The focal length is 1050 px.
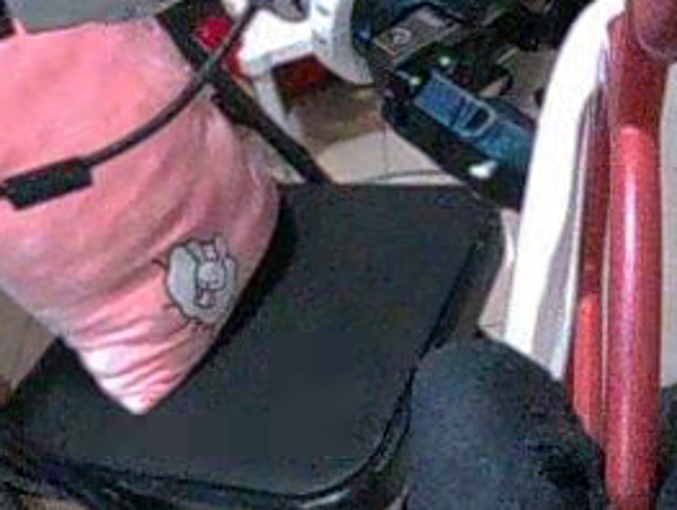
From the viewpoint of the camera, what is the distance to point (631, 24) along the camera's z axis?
82mm

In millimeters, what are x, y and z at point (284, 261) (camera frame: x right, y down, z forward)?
(-47, 7, 986)

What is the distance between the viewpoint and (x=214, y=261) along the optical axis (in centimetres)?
93.5

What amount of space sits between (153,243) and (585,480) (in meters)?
0.837

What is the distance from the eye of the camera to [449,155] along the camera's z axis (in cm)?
30.4

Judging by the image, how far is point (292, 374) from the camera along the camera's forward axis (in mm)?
881

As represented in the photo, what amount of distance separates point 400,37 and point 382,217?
2.242 ft

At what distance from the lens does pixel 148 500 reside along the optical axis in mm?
866

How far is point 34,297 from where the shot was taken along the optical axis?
34.69 inches

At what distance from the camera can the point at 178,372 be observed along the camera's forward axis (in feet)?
3.020

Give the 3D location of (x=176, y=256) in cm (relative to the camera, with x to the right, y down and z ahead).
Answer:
(-13.2, 0.2, 90.8)

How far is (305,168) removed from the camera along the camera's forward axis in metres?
1.095

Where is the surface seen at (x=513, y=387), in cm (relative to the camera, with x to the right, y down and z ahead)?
(1.4, 1.1, 8.3)

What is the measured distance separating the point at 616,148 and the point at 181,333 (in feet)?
2.783

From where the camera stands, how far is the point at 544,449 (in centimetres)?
7.3
